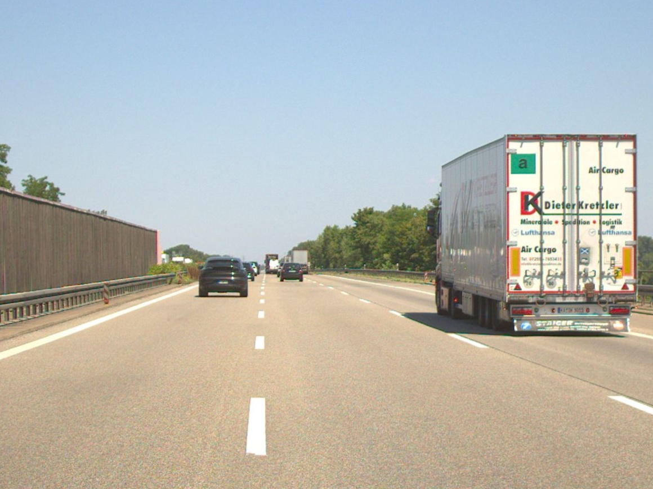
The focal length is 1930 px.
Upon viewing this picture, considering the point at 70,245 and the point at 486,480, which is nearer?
the point at 486,480

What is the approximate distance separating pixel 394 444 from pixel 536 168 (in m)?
21.6

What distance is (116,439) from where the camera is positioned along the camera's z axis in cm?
1575

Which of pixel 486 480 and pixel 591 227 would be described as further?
pixel 591 227

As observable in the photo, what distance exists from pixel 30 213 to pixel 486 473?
135 feet

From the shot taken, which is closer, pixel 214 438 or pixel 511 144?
pixel 214 438

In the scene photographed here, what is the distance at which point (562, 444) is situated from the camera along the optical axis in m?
15.4

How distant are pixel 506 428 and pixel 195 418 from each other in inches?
117

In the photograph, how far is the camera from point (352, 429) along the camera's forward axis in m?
16.7

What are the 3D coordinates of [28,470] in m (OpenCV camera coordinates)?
(-2.09, 1.58, 13.55)

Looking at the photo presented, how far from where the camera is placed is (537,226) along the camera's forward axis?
3656 cm

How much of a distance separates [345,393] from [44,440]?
591 cm

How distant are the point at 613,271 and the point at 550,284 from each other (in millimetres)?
1219

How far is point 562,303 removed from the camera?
3693 cm

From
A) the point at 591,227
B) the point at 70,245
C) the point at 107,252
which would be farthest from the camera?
the point at 107,252

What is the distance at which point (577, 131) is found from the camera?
3679 centimetres

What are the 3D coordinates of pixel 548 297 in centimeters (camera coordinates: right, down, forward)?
(422, 100, 3672)

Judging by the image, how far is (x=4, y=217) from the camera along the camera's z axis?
47.9m

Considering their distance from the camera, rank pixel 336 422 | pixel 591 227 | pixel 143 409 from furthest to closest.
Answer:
pixel 591 227 > pixel 143 409 > pixel 336 422

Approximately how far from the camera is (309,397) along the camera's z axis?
2055 centimetres

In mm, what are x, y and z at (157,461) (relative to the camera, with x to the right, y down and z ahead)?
(-1232, 1575, 14038)

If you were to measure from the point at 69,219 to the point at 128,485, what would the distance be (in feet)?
166

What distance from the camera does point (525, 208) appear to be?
3719 cm
